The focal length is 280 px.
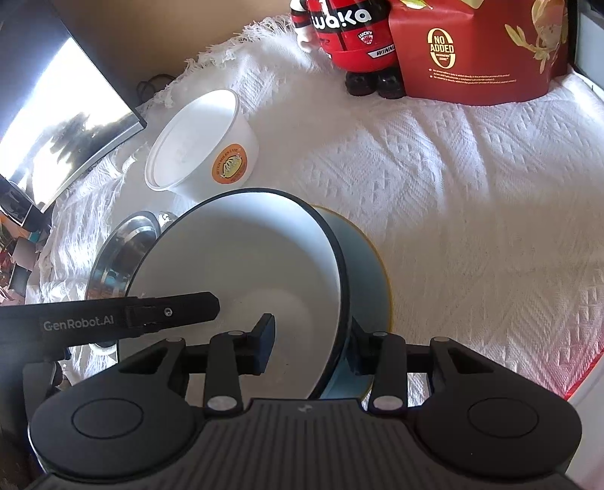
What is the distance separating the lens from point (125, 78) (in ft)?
1.374

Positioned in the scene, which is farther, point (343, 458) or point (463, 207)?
point (463, 207)

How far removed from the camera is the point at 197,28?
12.66 inches

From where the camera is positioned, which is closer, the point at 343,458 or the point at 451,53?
the point at 343,458

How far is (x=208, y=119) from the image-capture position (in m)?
0.324

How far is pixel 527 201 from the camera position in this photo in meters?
0.181

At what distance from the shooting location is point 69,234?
48.8cm

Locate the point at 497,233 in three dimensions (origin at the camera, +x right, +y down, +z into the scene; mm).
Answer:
(155, -16, 185)

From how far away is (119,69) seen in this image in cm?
39.2

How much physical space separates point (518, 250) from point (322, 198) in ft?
0.610

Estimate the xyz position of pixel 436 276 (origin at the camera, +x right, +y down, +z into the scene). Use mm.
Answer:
(101, 18, 196)

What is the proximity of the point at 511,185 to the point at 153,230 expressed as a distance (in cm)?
37.1

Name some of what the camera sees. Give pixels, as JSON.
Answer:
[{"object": "dark monitor", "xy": [56, 112]}]

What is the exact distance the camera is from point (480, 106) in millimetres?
237

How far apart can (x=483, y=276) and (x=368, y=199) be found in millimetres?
122

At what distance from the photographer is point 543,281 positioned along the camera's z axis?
15.4 centimetres

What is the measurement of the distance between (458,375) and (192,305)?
0.442 feet

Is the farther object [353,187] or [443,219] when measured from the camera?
[353,187]
